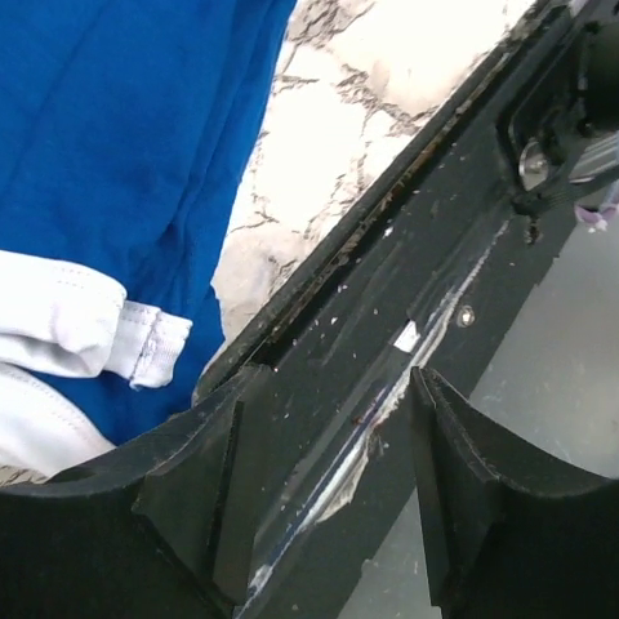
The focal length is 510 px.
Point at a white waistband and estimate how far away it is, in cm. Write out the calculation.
Pixel: (39, 315)
Edge pixels: (38, 370), (72, 263)
Apparent span = sqrt((72 - 38)**2 + (370 - 263)**2) = 112 px
True span ~ 2.9 cm
Depth = focal length * true span / apparent span = 510 * 2.9 / 112 = 13.2 cm
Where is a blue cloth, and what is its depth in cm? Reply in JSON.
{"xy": [105, 119], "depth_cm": 13.3}
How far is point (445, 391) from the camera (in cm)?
11.8
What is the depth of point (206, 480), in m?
0.09
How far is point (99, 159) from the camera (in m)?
0.13
